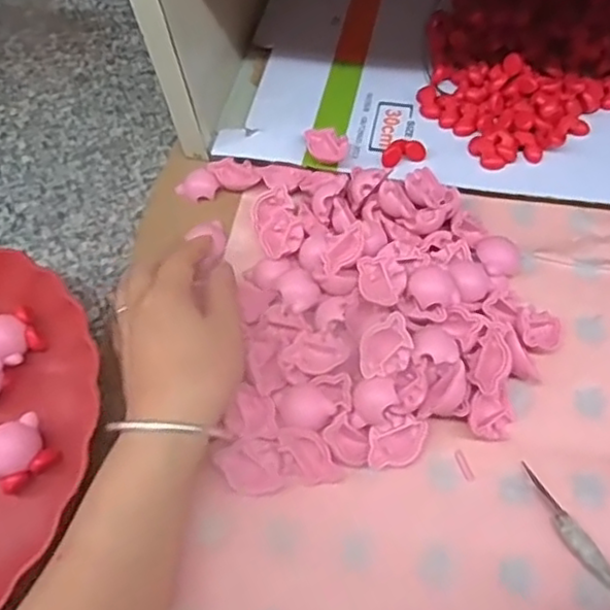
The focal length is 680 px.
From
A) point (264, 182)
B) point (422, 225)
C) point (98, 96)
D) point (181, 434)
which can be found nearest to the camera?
point (181, 434)

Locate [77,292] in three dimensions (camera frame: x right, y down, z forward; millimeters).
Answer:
(-151, -12, 471)

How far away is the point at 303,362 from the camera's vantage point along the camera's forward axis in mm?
399

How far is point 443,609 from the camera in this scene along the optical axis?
35.3 centimetres

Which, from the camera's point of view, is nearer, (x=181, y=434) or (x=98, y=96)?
(x=181, y=434)

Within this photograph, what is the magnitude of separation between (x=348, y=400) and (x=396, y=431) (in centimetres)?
3.1

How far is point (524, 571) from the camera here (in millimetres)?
356

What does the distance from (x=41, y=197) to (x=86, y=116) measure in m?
0.08

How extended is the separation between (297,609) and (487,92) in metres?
0.36

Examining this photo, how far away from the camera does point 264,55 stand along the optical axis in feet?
1.75

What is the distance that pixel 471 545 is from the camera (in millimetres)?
364

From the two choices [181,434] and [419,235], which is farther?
[419,235]

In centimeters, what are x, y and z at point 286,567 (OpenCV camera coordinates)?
(-0.7, 13.1, 36.9)

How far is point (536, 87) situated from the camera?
464mm

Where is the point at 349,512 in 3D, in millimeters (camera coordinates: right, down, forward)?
(25, 107, 374)

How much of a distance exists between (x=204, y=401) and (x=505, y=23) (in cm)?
36.3

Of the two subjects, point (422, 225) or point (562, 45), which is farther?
point (562, 45)

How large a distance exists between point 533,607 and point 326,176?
282 millimetres

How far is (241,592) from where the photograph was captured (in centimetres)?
36.7

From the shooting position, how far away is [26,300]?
44.3cm

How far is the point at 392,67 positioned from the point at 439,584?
36.4cm

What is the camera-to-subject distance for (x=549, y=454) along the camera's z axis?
38.1 centimetres

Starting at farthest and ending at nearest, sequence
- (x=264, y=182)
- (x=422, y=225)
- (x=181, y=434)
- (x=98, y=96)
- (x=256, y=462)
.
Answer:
(x=98, y=96) > (x=264, y=182) > (x=422, y=225) > (x=256, y=462) > (x=181, y=434)
